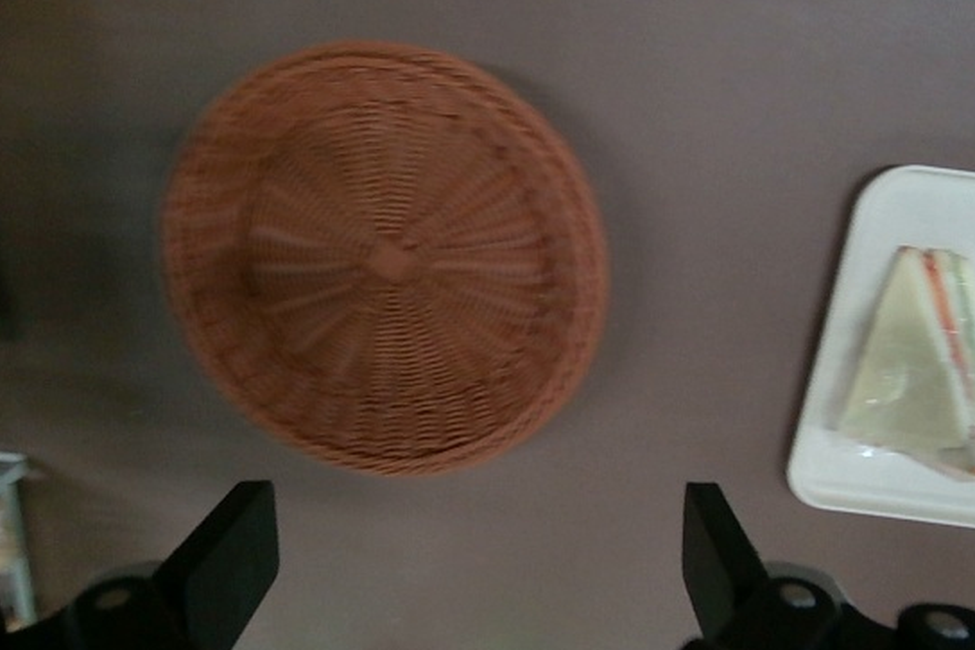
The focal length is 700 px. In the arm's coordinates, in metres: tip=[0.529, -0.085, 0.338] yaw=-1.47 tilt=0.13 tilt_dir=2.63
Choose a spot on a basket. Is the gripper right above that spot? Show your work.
Basket: pixel (382, 235)
Going straight down, the gripper lands at: (550, 224)
Error right in the picture ~ -0.117 m
Error up in the picture ~ -0.011 m
Picture right, in the arm's axes = (cos(yaw), sin(yaw)) = (cos(-1.47), sin(-1.47)) = (0.101, -0.995)
Picture up, in the arm's axes = (-sin(yaw), cos(yaw)) = (0.995, 0.101)
Move = error right * picture right + error up * picture up = -0.117 * (0.101, -0.995) + (-0.011) * (0.995, 0.101) = (-0.023, 0.115) m
New position = tip + move = (0.529, -0.085) + (-0.023, 0.115) = (0.506, 0.030) m
Length of the move = sqrt((-0.023)**2 + 0.115**2) = 0.117 m
Lined up (within 0.02 m)? 0.117 >= 0.02, so no
